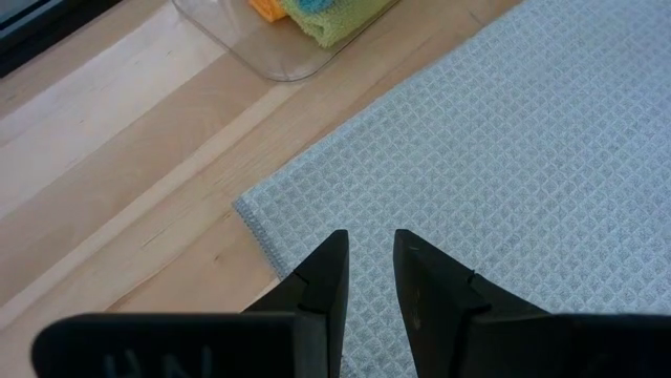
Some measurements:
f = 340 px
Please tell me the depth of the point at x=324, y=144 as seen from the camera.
Roughly 20.6 cm from the viewpoint.
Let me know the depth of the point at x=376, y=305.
The camera is 17.3 cm from the point at x=376, y=305.
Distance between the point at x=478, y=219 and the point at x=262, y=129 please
Somewhere around 13.8 cm.
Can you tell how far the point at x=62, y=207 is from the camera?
Maybe 19.9 cm.
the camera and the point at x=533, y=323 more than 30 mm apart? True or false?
true
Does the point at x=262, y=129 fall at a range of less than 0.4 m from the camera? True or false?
true
